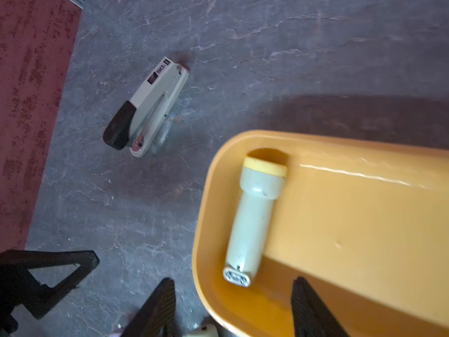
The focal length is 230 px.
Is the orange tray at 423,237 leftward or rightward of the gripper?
right

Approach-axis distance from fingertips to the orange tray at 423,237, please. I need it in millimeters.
85

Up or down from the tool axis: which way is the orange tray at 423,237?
down

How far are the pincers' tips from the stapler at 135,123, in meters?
0.294

